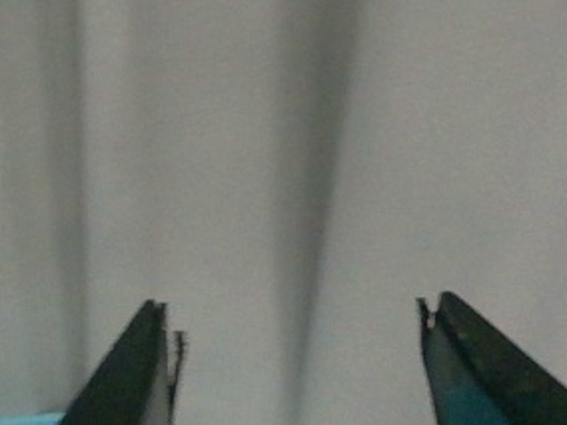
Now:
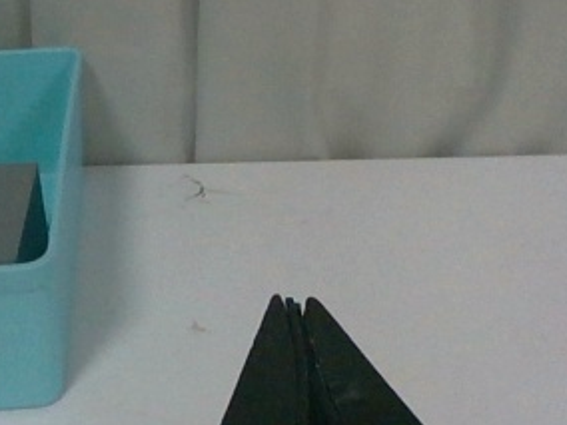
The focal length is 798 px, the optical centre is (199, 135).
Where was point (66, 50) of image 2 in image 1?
hidden
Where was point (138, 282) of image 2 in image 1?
out of view
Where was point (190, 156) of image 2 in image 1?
out of view
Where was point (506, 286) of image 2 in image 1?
out of view
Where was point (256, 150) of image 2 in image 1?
out of view
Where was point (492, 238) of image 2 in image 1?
out of view
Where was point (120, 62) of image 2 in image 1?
[202, 416]
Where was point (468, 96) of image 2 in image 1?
out of view
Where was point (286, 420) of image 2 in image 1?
on the gripper
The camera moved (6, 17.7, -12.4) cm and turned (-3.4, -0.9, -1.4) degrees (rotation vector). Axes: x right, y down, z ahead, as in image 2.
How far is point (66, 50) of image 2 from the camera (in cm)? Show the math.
Match in image 1: hidden, so can't triangulate
Estimated depth ≈ 54.3 cm
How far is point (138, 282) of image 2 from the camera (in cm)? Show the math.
Match in image 1: out of view, so can't triangulate
Estimated depth ≈ 49.3 cm
